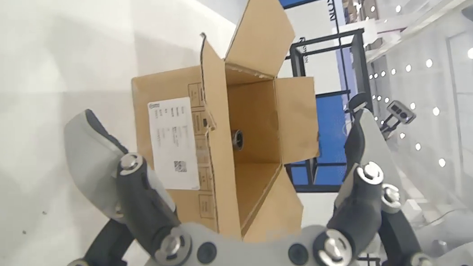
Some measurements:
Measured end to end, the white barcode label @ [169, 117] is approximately 12.8 cm.
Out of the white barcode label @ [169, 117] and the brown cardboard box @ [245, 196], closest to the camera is the white barcode label.
